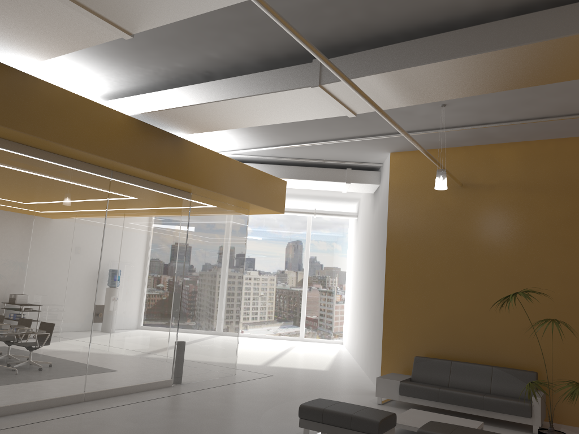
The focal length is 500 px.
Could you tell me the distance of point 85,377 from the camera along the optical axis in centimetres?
696

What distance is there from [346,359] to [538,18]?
34.2 ft

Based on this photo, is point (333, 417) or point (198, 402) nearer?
point (333, 417)

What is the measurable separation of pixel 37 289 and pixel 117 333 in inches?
58.1

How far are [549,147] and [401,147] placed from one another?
8.07 feet

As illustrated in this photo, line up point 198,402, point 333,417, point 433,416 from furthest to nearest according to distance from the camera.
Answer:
1. point 198,402
2. point 433,416
3. point 333,417

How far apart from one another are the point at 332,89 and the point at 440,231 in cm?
436

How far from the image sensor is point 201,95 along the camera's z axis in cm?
654

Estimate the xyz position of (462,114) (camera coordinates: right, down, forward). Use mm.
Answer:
(2591, -1531, 7522)

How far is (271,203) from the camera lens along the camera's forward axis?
10076 mm

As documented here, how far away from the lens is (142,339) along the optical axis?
785 centimetres

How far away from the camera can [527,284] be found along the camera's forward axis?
8.15m

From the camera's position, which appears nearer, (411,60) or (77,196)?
(411,60)

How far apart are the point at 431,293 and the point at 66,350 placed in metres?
5.95

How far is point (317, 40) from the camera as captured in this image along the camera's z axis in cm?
561

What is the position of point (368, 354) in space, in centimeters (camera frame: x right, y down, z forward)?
(172, 300, 1092)

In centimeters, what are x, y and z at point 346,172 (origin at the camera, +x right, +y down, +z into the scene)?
(125, -98, 1089)

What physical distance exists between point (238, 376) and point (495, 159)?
20.4 ft

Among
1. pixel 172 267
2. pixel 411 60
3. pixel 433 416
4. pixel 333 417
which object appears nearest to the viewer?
pixel 411 60

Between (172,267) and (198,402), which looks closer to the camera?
(198,402)

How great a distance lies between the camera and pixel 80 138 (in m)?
6.36

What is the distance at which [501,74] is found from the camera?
5.12m

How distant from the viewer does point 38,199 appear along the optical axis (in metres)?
6.41
